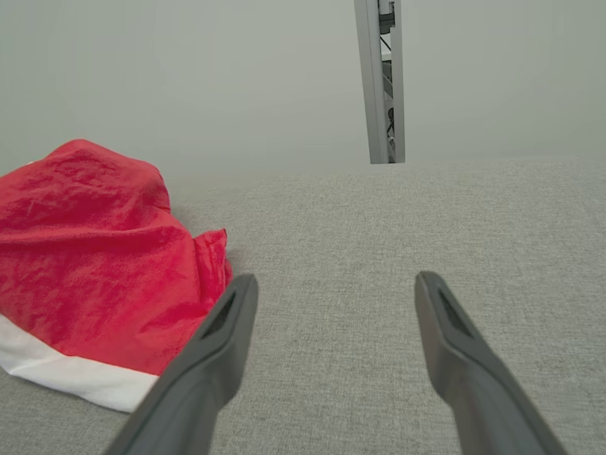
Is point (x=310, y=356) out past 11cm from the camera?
Yes.
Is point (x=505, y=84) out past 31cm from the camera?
Yes.
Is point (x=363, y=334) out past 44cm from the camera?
No.
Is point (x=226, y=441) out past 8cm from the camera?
Yes.
